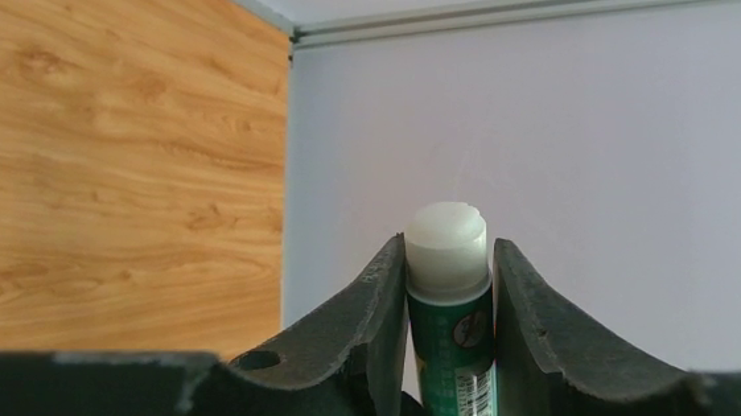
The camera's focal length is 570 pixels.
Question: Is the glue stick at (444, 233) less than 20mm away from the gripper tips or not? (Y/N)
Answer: N

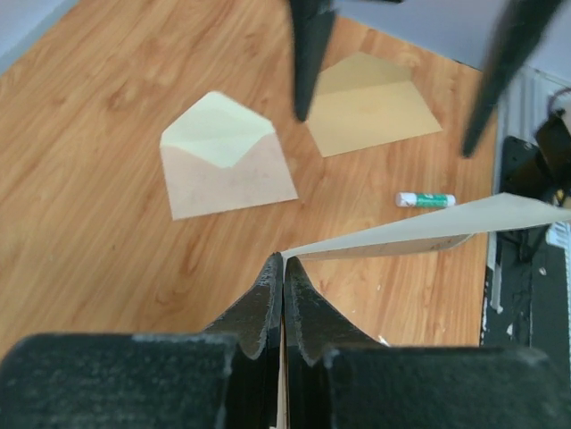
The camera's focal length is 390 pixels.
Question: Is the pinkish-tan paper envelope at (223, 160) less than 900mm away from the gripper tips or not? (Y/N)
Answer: Y

